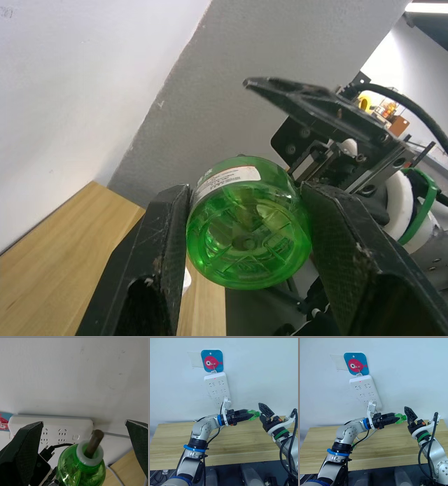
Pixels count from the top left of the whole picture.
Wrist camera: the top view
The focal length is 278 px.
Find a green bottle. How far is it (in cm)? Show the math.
Position in the image: (248, 233)
Edges: (249, 156), (249, 289)
Span in pixels = 289 - 156 = 133 px
True span ≈ 4.9 cm
Distance = focal length · true span / span in pixels = 278 · 4.9 / 133 = 10.2 cm
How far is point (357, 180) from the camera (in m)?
0.146
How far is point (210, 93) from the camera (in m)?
0.606
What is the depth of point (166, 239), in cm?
6.5
